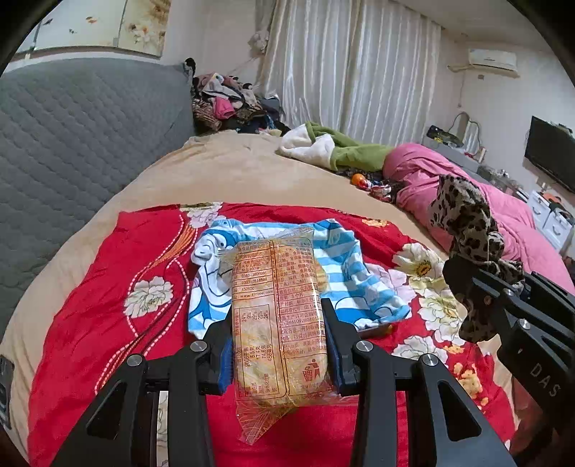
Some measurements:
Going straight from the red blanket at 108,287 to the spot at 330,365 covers 397 millimeters.
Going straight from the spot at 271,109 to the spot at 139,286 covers 2124 millimeters.
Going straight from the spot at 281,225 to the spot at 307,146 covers 743 millimeters.
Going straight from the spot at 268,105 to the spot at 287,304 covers 2479 millimeters.
